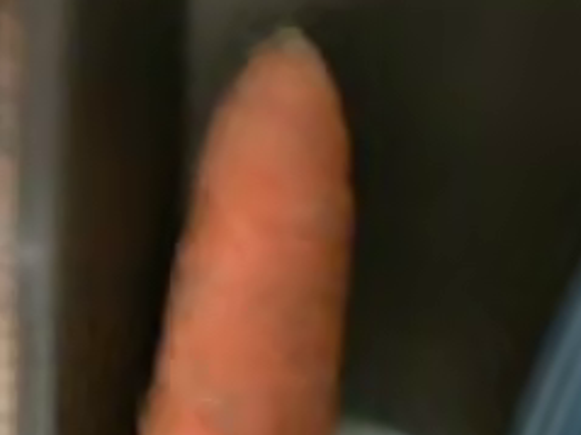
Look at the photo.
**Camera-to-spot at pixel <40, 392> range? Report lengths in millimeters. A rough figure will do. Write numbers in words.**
one hundred fourteen millimetres

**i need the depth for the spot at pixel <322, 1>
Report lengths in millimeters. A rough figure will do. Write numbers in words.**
one hundred three millimetres

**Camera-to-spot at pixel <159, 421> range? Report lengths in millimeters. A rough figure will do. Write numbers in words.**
ninety-five millimetres

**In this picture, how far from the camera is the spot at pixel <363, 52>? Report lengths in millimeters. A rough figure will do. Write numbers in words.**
one hundred three millimetres

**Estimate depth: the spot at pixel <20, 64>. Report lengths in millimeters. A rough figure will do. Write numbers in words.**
one hundred seven millimetres

